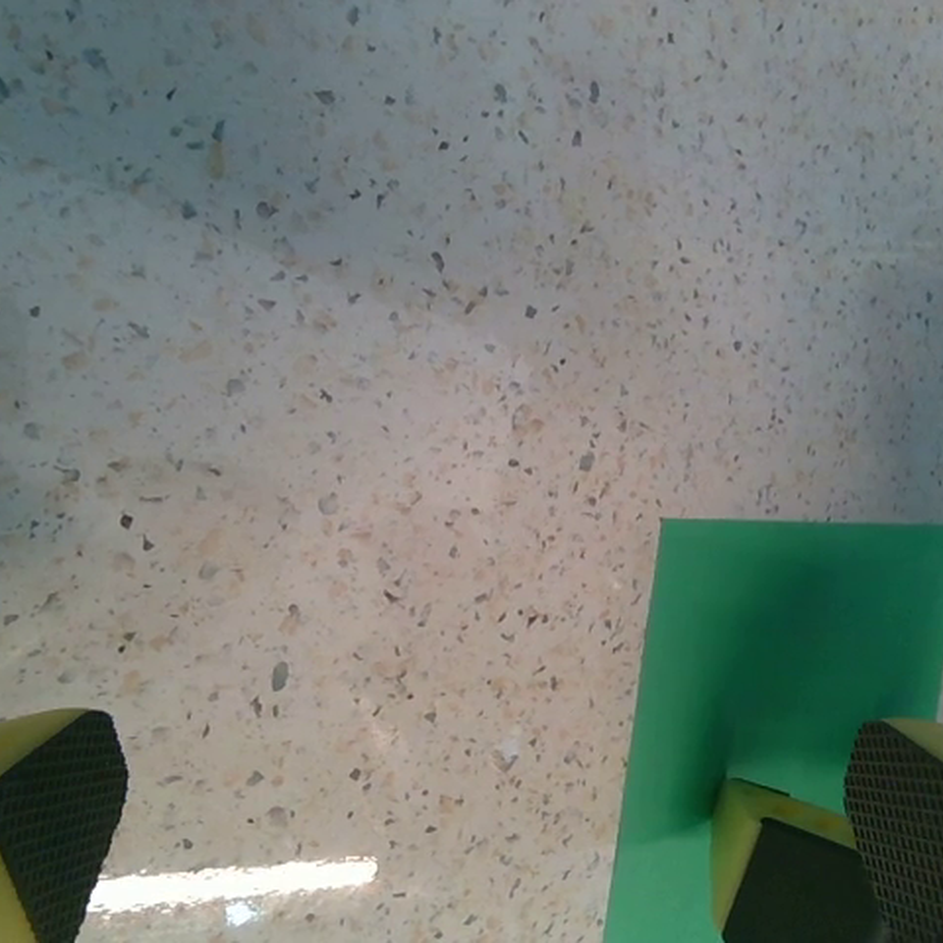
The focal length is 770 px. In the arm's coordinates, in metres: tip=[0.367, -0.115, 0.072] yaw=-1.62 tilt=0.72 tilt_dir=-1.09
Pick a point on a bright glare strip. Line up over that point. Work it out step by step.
Bright glare strip: at (140, 892)
Going straight down, the gripper lands at: (281, 617)
Error right in the image ≈ -0.028 m
Error up in the image ≈ -0.045 m
Image right, in the arm's axes = (cos(yaw), sin(yaw)) = (cos(-1.62), sin(-1.62)) = (-0.049, -0.999)
Image up, in the arm's axes = (-sin(yaw), cos(yaw)) = (0.999, -0.049)
Move = error right · image right + error up · image up = -0.028 · (-0.049, -0.999) + (-0.045) · (0.999, -0.049) = (-0.044, 0.030) m
New position = tip + move = (0.367, -0.115) + (-0.044, 0.030) = (0.323, -0.085) m
Distance to move = √((-0.044)² + 0.030²) = 0.053 m
Already lined up (within 0.02 m)? 0.053 ≥ 0.02, so no
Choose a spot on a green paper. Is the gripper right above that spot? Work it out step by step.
Green paper: at (794, 633)
Going straight down, the gripper lands at: (281, 617)
Error right in the image ≈ 0.171 m
Error up in the image ≈ -0.039 m
Image right, in the arm's axes = (cos(yaw), sin(yaw)) = (cos(-1.62), sin(-1.62)) = (-0.049, -0.999)
Image up, in the arm's axes = (-sin(yaw), cos(yaw)) = (0.999, -0.049)
Move = error right · image right + error up · image up = 0.171 · (-0.049, -0.999) + (-0.039) · (0.999, -0.049) = (-0.047, -0.169) m
New position = tip + move = (0.367, -0.115) + (-0.047, -0.169) = (0.320, -0.284) m
Distance to move = √((-0.047)² + (-0.169)²) = 0.175 m
Lined up (within 0.02 m)? 0.175 ≥ 0.02, so no
